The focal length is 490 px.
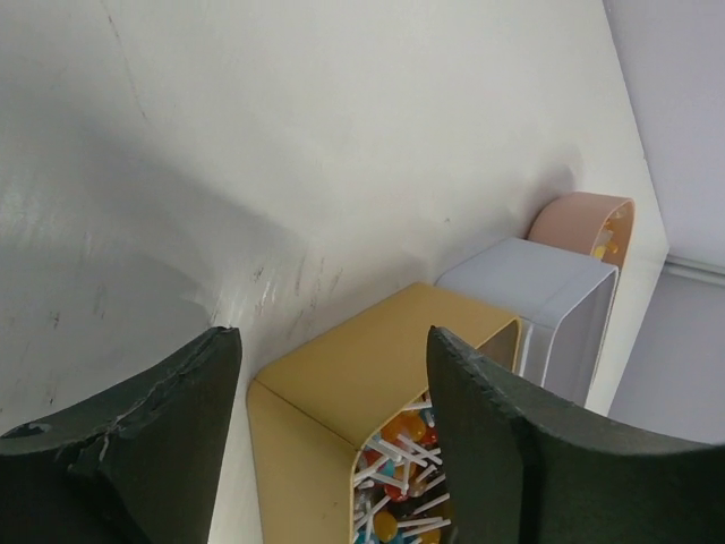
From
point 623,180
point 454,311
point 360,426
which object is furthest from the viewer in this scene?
point 623,180

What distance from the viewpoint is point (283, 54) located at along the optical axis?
0.149 meters

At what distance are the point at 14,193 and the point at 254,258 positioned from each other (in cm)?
7.2

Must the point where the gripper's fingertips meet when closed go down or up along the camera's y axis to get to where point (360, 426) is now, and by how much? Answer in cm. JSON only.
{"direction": "down", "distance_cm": 2.8}

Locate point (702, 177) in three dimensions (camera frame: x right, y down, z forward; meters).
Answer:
(0.351, -0.098, 0.523)

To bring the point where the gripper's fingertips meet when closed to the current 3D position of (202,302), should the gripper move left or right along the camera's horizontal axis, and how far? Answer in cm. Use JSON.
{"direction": "left", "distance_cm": 4.0}

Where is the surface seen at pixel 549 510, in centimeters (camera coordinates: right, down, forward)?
(2.4, 3.1, 6.4)

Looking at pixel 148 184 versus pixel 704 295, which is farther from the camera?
pixel 704 295

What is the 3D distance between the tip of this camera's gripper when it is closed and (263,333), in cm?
3.6

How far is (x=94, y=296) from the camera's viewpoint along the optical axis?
124 millimetres

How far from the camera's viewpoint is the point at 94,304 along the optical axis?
4.89 inches

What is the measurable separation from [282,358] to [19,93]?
0.118 metres

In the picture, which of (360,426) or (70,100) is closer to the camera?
(70,100)

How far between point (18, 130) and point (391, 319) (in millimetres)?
147

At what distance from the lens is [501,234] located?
30.3 centimetres

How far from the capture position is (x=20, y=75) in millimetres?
100

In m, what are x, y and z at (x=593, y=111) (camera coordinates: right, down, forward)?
(0.165, -0.115, 0.361)

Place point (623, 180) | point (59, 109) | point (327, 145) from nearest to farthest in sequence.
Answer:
point (59, 109) → point (327, 145) → point (623, 180)

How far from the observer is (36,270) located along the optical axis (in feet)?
0.366

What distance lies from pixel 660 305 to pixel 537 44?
2.627ft

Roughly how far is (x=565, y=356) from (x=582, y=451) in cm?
29.8

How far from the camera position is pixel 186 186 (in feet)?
0.446

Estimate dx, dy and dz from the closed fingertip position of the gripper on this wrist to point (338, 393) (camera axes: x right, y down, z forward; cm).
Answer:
(0.1, 2.1, 1.7)

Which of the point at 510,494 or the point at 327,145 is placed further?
the point at 327,145

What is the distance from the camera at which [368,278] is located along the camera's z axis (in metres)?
0.213

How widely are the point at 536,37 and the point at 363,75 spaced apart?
0.465ft

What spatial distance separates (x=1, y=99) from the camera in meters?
0.098
